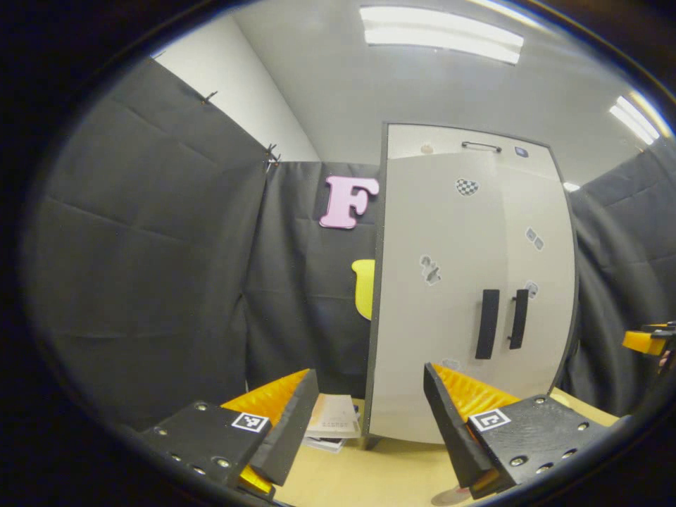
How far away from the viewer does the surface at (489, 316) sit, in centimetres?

32.5

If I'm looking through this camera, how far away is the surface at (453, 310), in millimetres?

382

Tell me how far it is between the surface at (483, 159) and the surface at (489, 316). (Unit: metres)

0.369

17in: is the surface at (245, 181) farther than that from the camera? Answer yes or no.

yes

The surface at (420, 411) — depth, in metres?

0.384

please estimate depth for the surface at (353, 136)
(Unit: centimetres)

229.6

